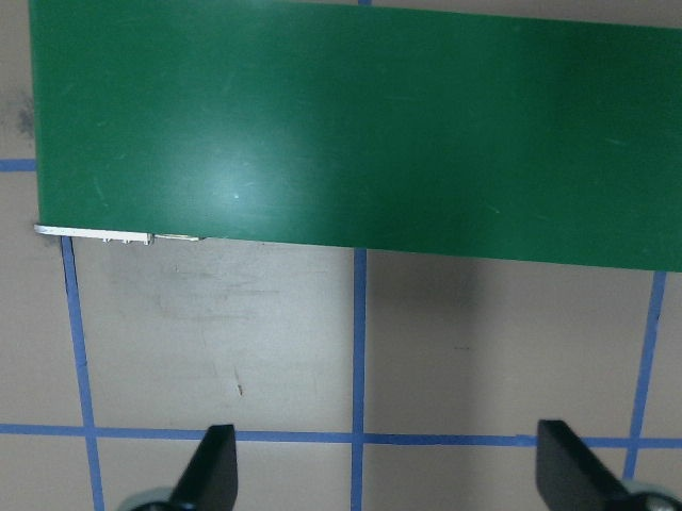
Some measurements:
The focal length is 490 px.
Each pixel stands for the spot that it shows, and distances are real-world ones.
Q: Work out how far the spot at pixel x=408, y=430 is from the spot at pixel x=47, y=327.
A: 12.9 inches
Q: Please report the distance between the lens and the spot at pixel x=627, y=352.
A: 16.3 inches
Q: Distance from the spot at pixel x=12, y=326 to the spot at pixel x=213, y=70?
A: 11.8 inches
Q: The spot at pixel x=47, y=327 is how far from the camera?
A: 16.8 inches
